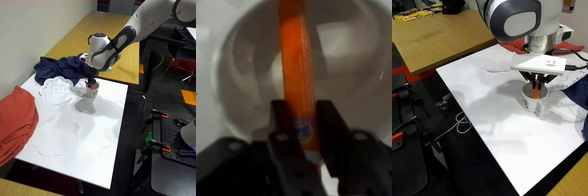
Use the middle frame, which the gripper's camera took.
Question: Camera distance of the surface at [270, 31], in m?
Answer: 0.216m

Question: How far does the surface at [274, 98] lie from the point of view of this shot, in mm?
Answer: 224mm

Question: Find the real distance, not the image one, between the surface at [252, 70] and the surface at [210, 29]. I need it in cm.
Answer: 4.8cm

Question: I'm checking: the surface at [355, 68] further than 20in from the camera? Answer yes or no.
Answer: no

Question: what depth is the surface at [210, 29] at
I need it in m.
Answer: 0.236m

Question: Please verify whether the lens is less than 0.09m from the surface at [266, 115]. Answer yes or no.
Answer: no

